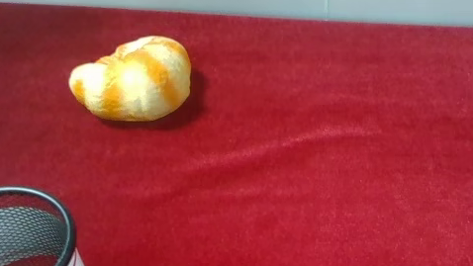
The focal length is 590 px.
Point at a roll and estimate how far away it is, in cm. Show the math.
Location: (134, 78)
Endpoints: (83, 104), (190, 61)
Apparent span = sqrt((190 - 83)**2 + (104 - 61)**2) = 115 px
Real span ~ 10.3 cm
Distance from the camera = focal length * real span / apparent span = 590 * 10.3 / 115 = 52.8 cm
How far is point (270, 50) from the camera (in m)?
0.625
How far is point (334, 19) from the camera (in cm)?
69.6
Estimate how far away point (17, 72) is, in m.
0.600
